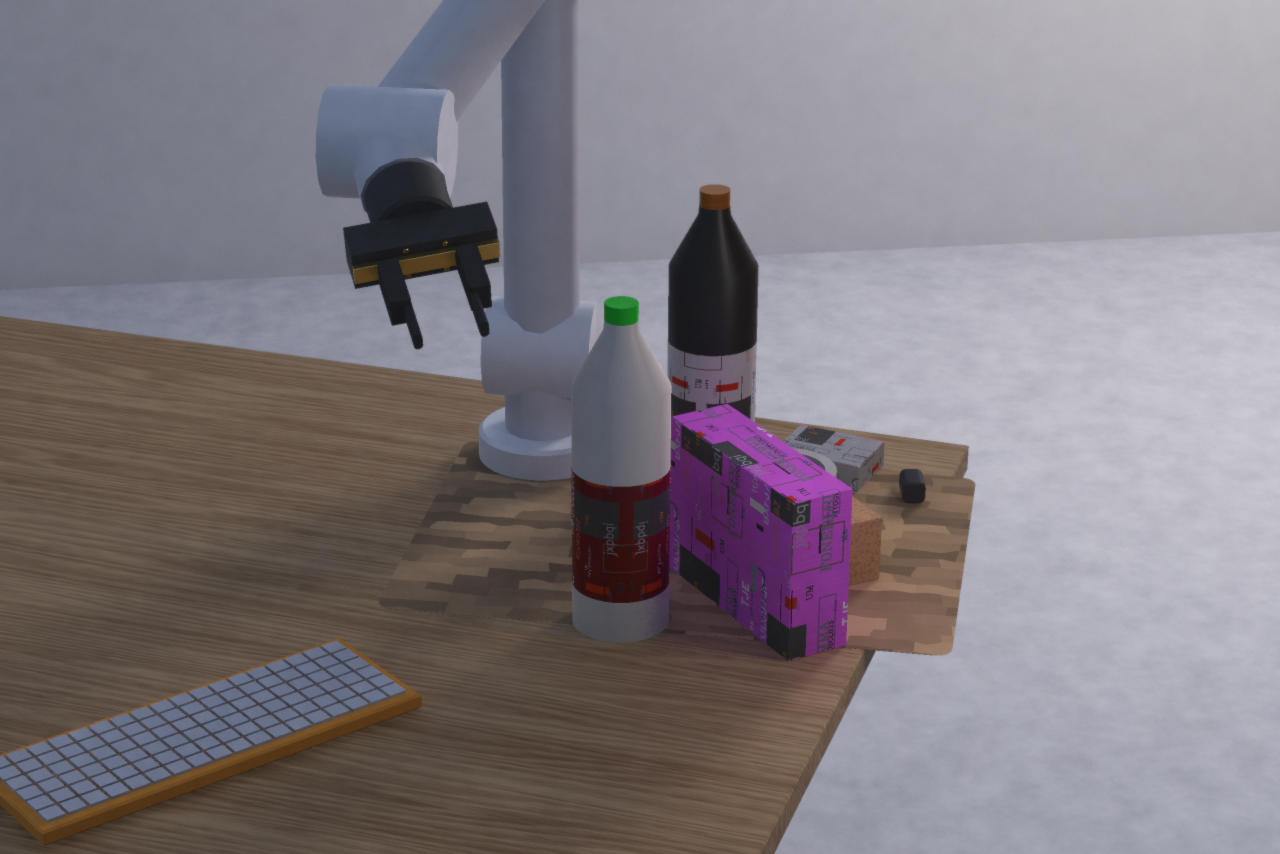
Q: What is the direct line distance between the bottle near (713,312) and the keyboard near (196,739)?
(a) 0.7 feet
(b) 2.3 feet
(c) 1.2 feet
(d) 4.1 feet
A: b
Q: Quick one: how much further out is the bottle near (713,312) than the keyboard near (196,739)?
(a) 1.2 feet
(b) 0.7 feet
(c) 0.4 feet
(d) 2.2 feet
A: a
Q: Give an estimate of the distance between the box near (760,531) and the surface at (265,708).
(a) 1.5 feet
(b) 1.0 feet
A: a
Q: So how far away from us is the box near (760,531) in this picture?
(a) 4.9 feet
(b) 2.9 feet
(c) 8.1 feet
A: c
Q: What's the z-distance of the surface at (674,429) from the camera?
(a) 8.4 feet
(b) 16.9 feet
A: a
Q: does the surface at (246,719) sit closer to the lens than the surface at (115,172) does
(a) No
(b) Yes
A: b
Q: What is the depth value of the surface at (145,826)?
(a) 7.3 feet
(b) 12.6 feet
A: a
